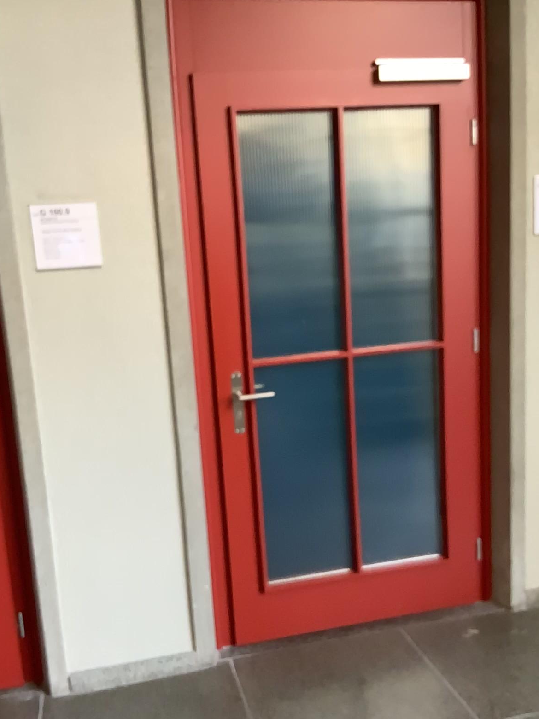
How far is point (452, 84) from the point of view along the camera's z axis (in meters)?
2.77

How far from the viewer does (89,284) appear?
2495mm

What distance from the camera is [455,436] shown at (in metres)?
2.97

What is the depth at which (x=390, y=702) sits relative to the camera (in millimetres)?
2455

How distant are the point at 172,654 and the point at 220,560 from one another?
0.38m

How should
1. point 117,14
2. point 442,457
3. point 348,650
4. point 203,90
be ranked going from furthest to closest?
1. point 442,457
2. point 348,650
3. point 203,90
4. point 117,14

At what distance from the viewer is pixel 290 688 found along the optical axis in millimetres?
2564

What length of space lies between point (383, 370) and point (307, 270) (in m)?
0.58

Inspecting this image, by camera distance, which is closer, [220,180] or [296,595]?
[220,180]

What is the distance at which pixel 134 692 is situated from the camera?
102 inches

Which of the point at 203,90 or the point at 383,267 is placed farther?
the point at 383,267

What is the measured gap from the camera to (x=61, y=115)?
2.41 meters

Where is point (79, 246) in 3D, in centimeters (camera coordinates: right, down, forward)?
(-63, -37, 247)

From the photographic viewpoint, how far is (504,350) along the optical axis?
297cm

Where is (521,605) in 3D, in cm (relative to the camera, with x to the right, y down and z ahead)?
(103, 101, 305)

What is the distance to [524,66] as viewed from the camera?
278 centimetres

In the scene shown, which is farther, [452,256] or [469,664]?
[452,256]

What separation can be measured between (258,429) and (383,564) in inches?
31.5

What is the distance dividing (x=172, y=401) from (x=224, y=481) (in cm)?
39

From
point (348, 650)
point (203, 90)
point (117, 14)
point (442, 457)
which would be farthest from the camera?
point (442, 457)

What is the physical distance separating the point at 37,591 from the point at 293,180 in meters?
1.71

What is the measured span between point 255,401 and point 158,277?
58 centimetres

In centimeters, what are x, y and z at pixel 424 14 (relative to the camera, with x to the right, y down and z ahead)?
(56, -124, 274)
